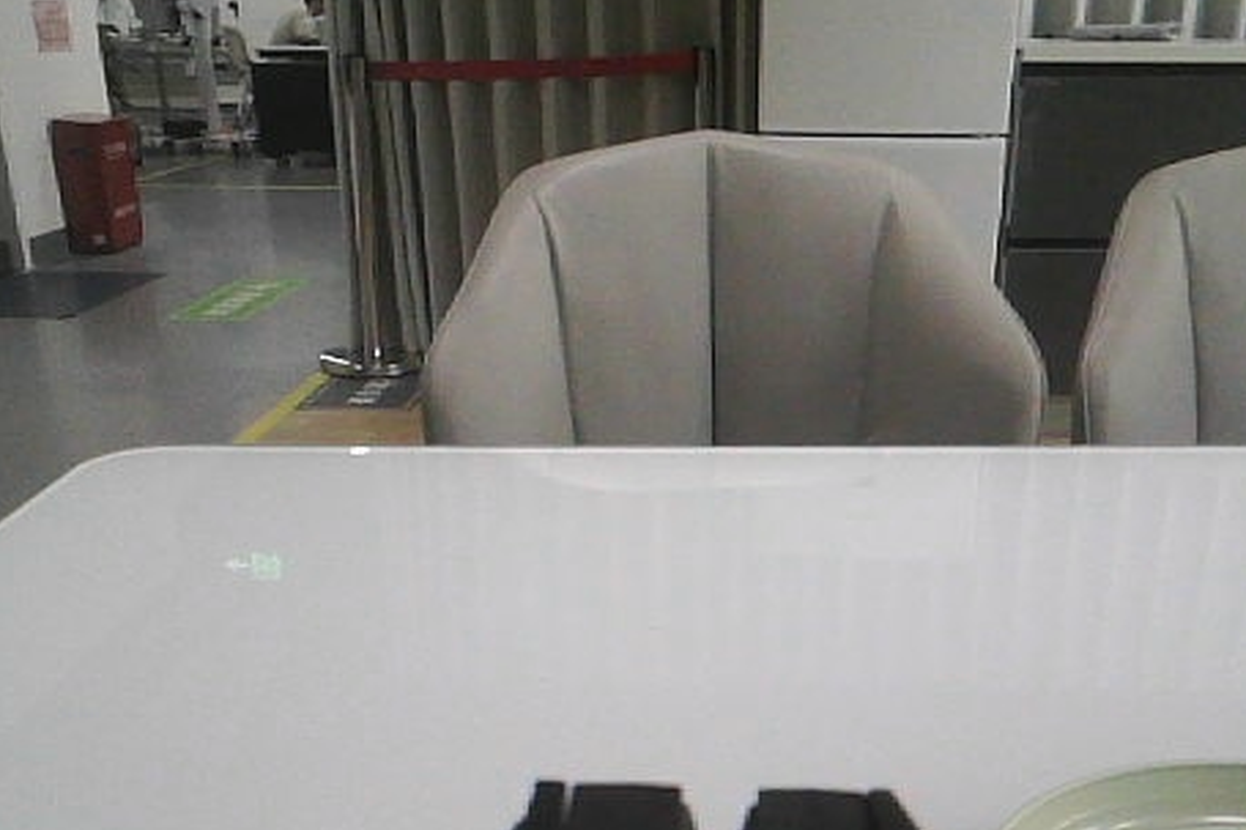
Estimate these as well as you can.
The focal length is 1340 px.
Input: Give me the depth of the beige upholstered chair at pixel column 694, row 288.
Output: roughly 1132 millimeters
